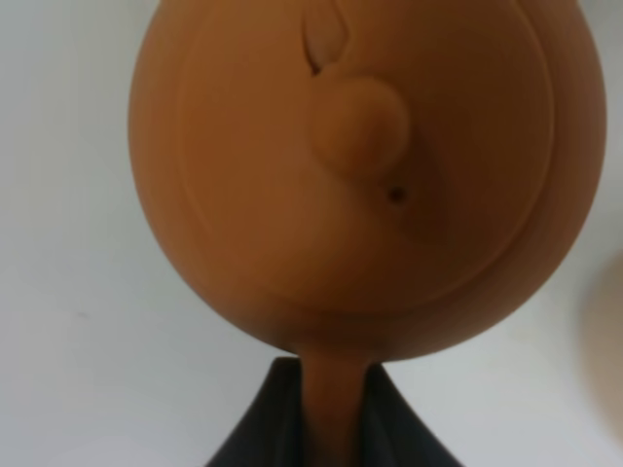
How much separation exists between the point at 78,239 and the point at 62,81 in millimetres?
78

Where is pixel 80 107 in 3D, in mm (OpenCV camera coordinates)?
(-111, -59, 289)

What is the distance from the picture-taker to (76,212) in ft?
0.971

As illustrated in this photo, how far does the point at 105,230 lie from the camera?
11.59 inches

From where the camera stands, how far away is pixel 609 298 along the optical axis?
21.1 cm

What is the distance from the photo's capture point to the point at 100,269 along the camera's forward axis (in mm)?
297

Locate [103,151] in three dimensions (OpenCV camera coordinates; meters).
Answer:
(-0.100, -0.038, 0.289)

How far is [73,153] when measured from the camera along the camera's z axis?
29.3cm

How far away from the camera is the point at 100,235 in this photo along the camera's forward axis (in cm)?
29.5

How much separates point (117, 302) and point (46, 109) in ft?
0.331

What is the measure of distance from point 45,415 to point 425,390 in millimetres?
195

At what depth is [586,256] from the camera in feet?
0.694

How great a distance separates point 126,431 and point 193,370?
0.047 m

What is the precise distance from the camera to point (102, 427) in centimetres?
30.5

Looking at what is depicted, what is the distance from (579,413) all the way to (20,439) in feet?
0.885

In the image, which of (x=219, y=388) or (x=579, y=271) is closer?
(x=579, y=271)

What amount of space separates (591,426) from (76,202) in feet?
0.824

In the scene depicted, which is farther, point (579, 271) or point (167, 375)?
point (167, 375)

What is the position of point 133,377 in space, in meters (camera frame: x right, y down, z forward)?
(-0.089, 0.075, 0.300)

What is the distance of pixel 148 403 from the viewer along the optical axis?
30.0cm
